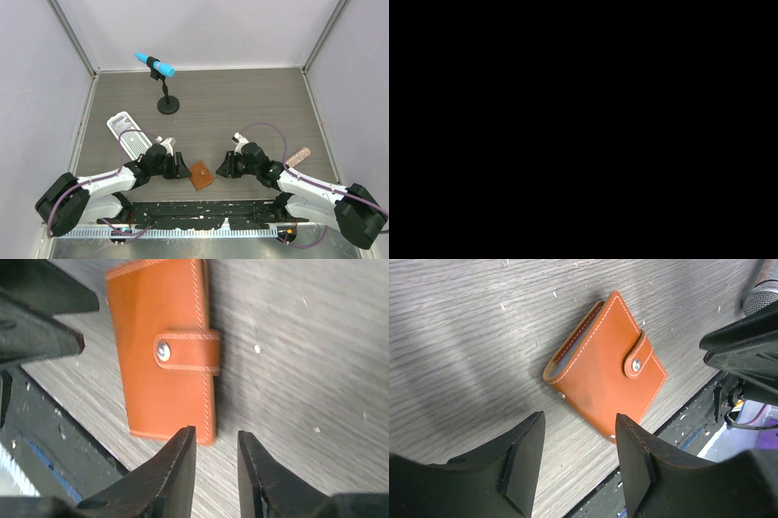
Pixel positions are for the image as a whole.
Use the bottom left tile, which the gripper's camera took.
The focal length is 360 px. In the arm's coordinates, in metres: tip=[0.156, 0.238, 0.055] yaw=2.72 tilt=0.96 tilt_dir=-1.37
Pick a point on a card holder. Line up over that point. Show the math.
Card holder: at (161, 375)
Where the gripper would land: (270, 420)
Gap right in the image ≈ -0.063 m
Gap up in the image ≈ 0.020 m
Image right, in the arm's axes = (cos(yaw), sin(yaw)) = (cos(2.72), sin(2.72)) = (-0.912, 0.409)
Image up, in the arm's axes = (-sin(yaw), cos(yaw)) = (-0.409, -0.912)
Move = gap right × image right + gap up × image up = -0.063 × (-0.912, 0.409) + 0.020 × (-0.409, -0.912) = (0.049, -0.044) m
Target = tip + move = (0.156, 0.238) + (0.049, -0.044) = (0.205, 0.194) m
Distance to move = √(0.049² + (-0.044)²) = 0.066 m
Lined up before the move (within 0.02 m)? 0.066 ≥ 0.02, so no
